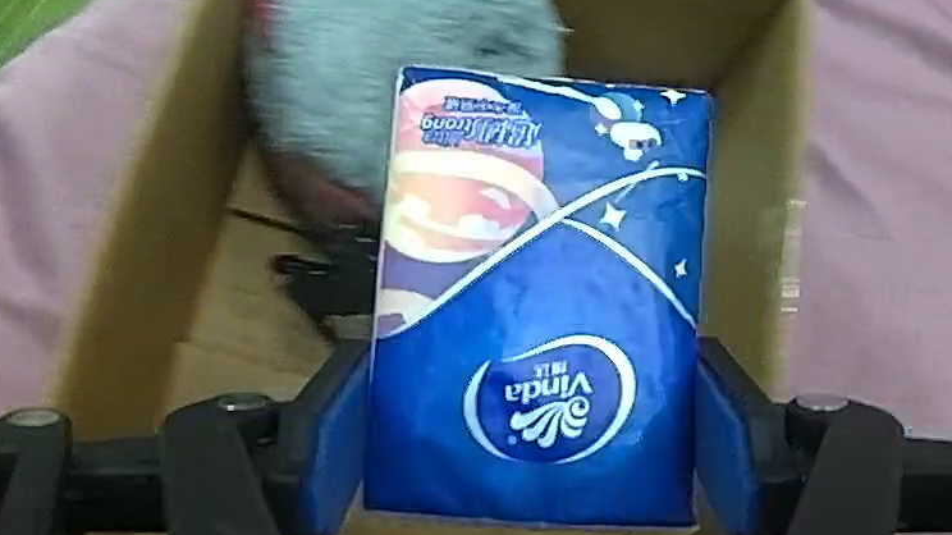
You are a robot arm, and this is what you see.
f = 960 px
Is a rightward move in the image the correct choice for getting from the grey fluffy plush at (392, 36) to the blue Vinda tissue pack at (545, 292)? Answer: yes
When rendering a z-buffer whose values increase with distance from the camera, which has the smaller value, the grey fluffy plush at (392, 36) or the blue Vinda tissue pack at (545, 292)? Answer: the blue Vinda tissue pack
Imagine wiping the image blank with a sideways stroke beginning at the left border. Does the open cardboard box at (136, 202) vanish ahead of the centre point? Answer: yes
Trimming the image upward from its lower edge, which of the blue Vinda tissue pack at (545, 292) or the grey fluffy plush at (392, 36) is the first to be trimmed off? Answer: the blue Vinda tissue pack
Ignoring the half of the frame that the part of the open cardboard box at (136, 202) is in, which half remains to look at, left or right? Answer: right
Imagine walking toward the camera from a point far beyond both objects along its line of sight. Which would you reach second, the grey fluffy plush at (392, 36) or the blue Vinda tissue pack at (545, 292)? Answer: the blue Vinda tissue pack
